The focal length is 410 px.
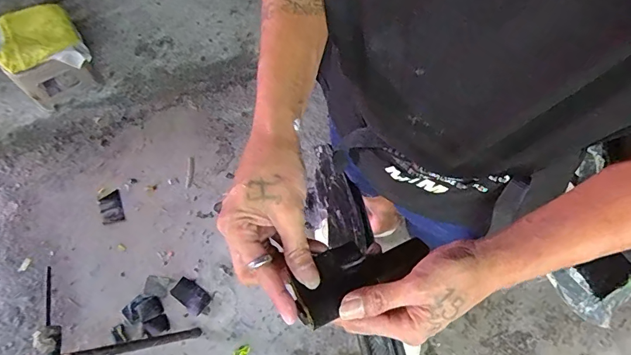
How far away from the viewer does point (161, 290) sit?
1327 mm

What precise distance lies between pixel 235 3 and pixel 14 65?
0.775m

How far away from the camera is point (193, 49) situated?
1.587 meters

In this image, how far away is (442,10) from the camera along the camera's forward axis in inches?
10.67

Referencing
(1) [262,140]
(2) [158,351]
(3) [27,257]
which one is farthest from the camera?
(3) [27,257]

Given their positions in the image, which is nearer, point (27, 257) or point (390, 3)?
point (390, 3)

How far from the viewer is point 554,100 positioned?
9.82 inches

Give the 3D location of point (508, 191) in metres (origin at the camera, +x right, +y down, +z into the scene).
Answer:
(0.228, 0.017, 0.479)

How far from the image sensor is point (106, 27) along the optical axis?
1580 mm

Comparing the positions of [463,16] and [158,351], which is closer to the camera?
[463,16]

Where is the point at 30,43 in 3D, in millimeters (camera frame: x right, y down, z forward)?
(-928, -436, 1408)

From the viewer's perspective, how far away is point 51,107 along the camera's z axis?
1546 millimetres

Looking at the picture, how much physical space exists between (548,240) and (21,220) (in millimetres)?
1610

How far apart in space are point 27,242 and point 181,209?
50.4cm

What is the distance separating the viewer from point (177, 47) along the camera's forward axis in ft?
5.216

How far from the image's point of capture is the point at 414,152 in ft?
1.377

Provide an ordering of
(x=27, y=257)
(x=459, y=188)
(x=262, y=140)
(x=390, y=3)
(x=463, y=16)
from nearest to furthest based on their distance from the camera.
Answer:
1. (x=463, y=16)
2. (x=390, y=3)
3. (x=262, y=140)
4. (x=459, y=188)
5. (x=27, y=257)

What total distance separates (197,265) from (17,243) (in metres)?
0.605

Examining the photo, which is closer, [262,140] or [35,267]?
[262,140]

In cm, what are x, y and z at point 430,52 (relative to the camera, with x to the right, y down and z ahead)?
(8.4, -9.1, 30.0)

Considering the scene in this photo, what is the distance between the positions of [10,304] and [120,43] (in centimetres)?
95.9

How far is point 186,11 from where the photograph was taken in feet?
5.286

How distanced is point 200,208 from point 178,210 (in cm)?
7.9
